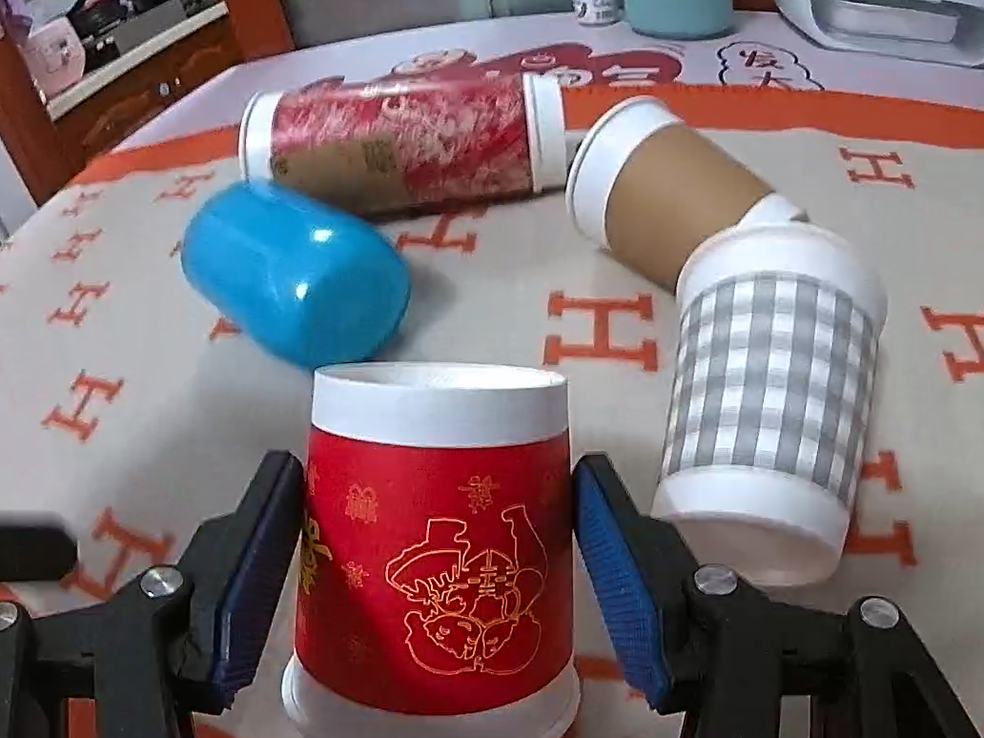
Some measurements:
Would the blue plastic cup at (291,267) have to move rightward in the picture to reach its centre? yes
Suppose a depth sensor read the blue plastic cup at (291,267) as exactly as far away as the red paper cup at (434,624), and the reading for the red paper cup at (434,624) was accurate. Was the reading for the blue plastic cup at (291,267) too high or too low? too low
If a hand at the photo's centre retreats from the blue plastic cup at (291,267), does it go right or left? right
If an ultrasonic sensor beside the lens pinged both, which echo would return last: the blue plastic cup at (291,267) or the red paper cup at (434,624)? the blue plastic cup
